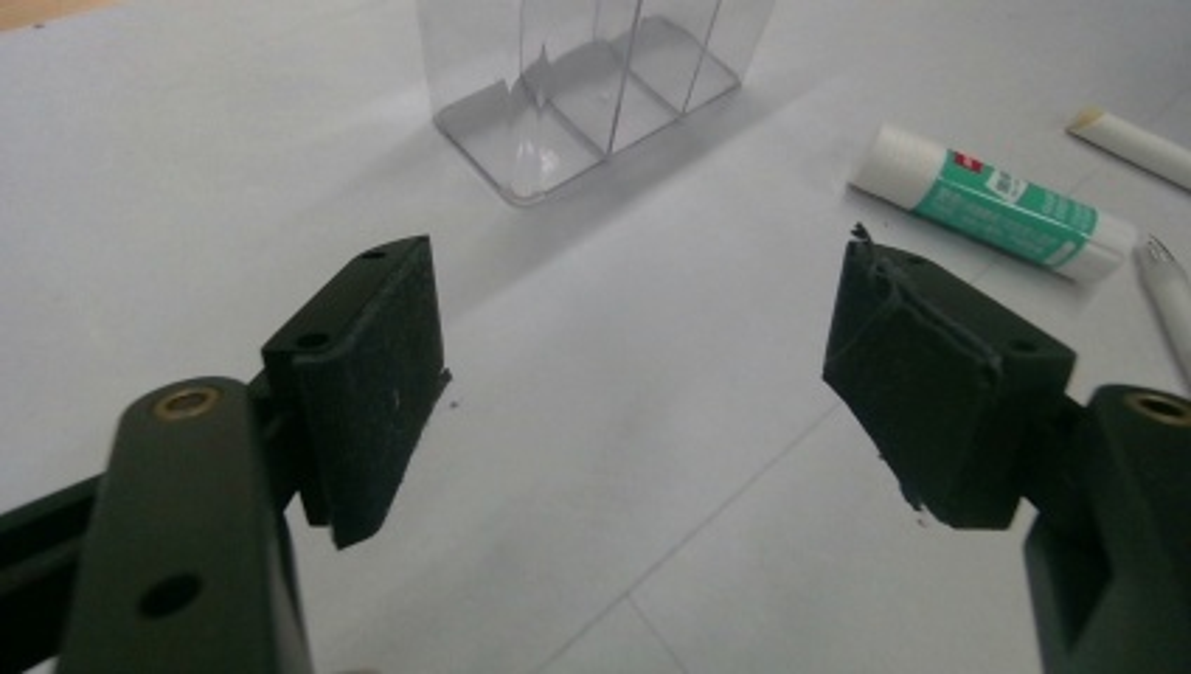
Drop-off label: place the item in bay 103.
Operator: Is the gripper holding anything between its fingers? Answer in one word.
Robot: No
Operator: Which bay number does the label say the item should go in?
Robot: The item should go in bay 103.
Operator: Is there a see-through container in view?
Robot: Yes, a clear plastic one.
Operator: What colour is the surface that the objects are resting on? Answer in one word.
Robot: White
